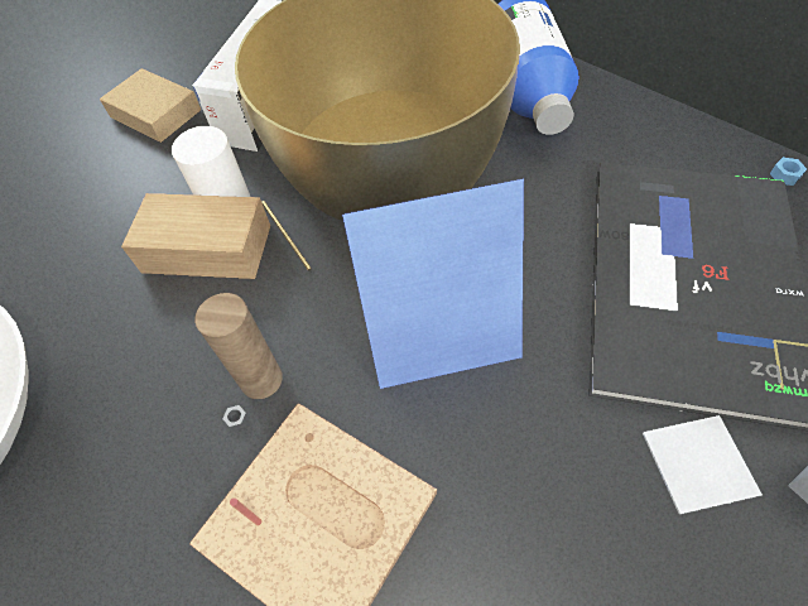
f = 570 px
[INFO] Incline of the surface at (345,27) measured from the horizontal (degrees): 83 degrees
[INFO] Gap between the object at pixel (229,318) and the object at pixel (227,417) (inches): 0.3 in
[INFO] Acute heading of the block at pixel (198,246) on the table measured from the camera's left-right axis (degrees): 6 degrees
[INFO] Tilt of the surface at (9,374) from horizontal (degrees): 44 degrees
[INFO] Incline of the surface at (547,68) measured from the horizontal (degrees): 33 degrees
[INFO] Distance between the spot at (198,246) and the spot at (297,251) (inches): 2.8 in
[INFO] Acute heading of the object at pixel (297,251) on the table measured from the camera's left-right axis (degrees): 57 degrees
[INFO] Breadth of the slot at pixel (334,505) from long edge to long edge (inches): 1.1 in
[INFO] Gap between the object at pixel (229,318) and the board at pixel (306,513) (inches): 0.8 in
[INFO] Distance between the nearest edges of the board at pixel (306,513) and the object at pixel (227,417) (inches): 0.9 in
